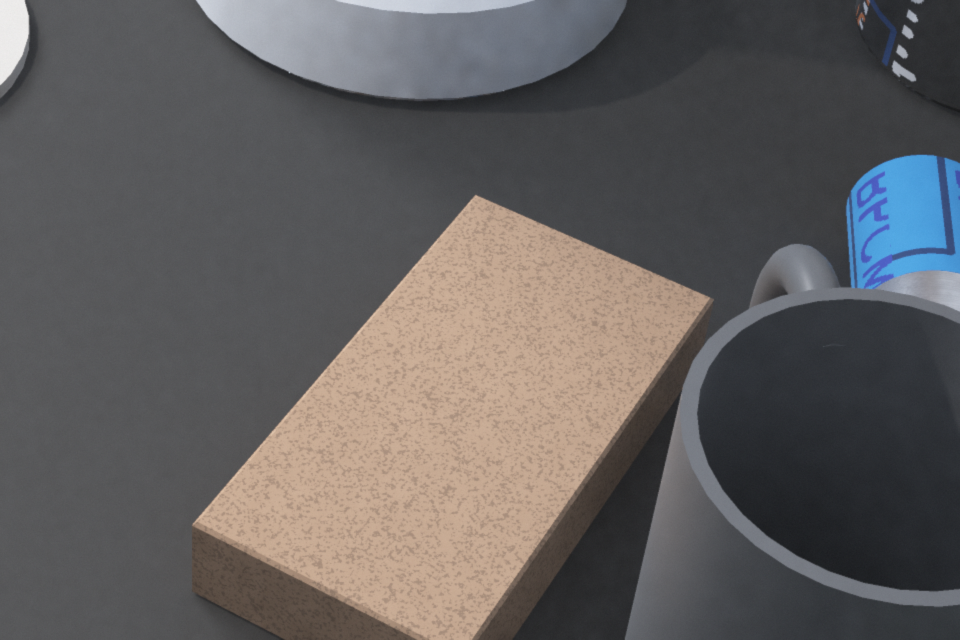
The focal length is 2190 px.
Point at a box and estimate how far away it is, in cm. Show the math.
Location: (453, 442)
Endpoints: (332, 363), (583, 534)
Size in pixels = √((583 − 332)² + (534 − 363)²) = 304 px
Real size ≈ 6.3 cm
Depth = focal length × real size / size in pixels = 2190 × 6.3 / 304 = 45.4 cm
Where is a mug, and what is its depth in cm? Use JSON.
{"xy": [812, 471], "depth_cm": 43.4}
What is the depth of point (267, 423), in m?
0.476
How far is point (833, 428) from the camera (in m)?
0.425
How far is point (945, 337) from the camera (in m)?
0.401
